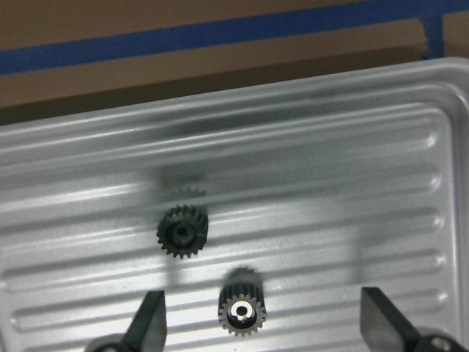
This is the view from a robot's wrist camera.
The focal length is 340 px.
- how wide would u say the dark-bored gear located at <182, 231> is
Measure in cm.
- 2.1 cm
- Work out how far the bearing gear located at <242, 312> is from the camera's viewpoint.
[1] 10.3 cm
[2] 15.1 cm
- [2]
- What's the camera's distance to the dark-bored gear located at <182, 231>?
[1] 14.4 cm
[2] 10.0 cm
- [1]
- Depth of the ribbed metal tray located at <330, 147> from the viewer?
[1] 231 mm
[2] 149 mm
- [2]
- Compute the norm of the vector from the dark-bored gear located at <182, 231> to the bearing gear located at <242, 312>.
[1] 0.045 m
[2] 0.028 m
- [1]
